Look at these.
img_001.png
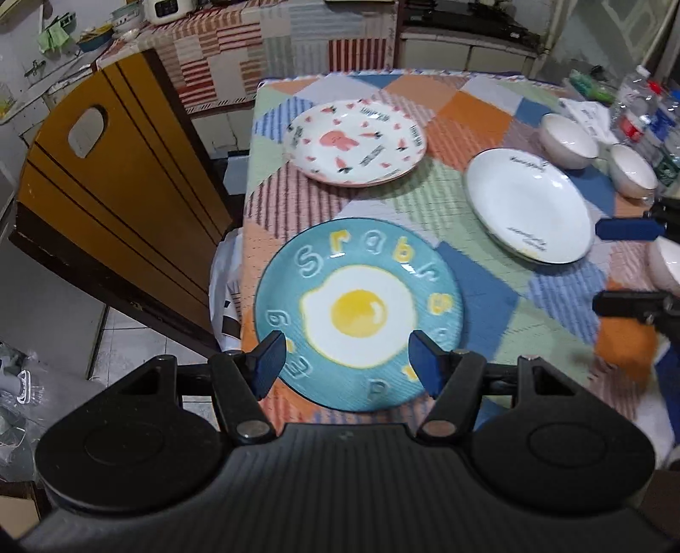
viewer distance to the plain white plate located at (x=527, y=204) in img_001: 14.4 inches
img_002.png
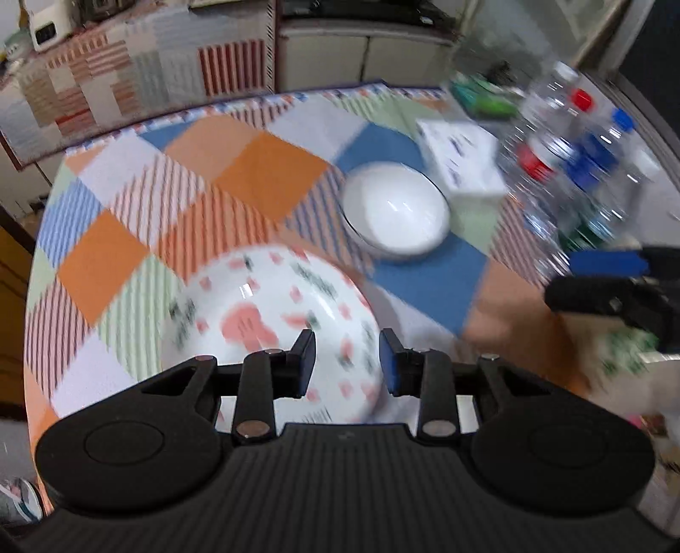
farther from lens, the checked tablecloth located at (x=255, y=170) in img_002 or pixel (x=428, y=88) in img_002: Pixel (x=428, y=88) in img_002
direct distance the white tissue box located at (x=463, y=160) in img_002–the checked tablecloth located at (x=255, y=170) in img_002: 10.7 inches
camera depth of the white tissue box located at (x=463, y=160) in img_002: 14.7 inches
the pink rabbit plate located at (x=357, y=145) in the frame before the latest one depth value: 17.0 inches
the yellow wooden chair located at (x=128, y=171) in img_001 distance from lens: 14.7 inches
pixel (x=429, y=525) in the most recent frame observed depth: 1.4 inches
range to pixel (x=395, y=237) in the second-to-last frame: 13.0 inches
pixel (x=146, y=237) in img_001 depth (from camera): 16.2 inches
